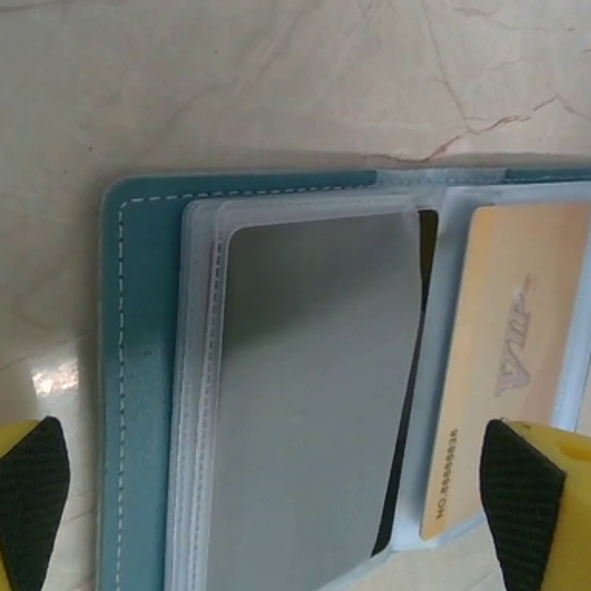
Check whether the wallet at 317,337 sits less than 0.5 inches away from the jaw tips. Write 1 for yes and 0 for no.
0

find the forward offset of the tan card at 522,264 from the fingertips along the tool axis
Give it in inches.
2.5

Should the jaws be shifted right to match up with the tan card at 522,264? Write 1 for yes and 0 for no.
1

